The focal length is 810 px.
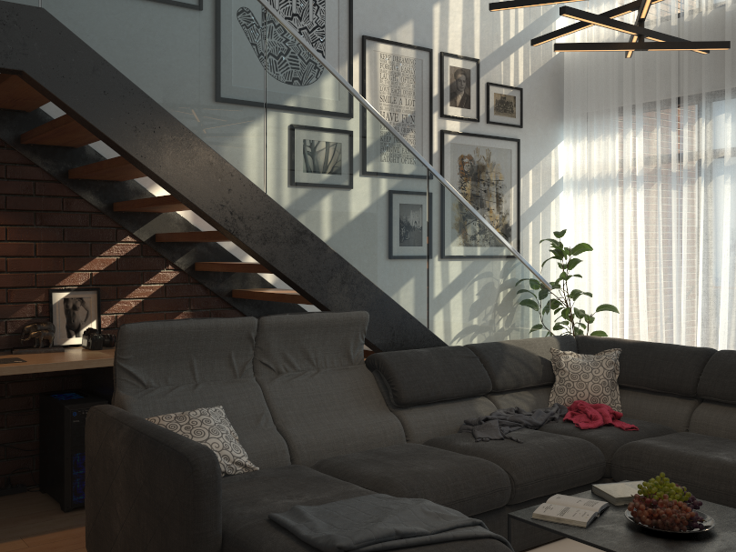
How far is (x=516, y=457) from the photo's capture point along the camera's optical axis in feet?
11.3

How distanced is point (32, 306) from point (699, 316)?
178 inches

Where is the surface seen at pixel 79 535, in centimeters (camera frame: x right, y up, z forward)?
(-130, -117, 370)

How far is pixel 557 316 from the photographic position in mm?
7012

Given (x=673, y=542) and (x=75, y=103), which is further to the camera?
(x=75, y=103)

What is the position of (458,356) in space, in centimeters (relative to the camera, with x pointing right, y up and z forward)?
(48, -43, 432)

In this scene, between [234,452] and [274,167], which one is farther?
[274,167]

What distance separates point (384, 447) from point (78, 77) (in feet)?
6.77

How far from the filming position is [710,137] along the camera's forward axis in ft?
19.3

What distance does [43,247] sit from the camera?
4443 millimetres

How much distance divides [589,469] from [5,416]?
303cm

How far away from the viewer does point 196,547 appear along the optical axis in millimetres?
2541

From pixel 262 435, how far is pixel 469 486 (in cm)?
92

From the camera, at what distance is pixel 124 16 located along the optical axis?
3499 mm

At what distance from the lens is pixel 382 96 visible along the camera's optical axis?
5.79m

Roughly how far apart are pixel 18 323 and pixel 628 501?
3.22m

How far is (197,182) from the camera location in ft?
12.1

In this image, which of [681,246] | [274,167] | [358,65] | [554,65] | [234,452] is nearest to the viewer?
[234,452]

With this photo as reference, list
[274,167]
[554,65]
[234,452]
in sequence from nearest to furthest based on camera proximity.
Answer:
[234,452], [274,167], [554,65]

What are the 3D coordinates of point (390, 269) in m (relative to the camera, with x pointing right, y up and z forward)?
(0.12, 0.04, 4.42)

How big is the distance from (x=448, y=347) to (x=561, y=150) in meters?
3.26

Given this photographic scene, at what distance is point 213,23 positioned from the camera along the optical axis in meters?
3.75
